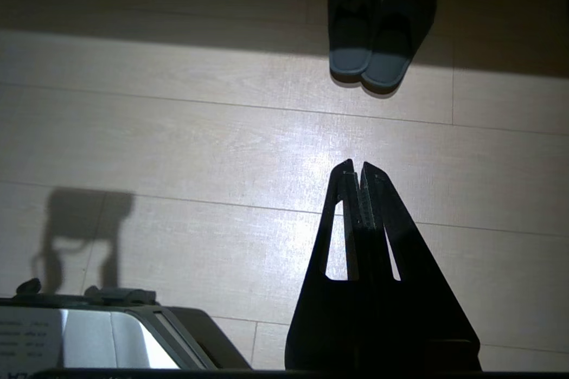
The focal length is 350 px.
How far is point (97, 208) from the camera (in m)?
0.636
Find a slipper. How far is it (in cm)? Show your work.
Location: (408, 8)
Endpoints: (376, 32), (420, 44)
Span in pixels = √((420 − 376)² + (44 − 32)²) = 46 px
Physical span ≈ 9.2 cm
Distance from the camera = focal length × physical span / span in pixels = 350 × 9.2 / 46 = 70.0 cm
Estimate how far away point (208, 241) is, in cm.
62.3
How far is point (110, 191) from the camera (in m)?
0.643
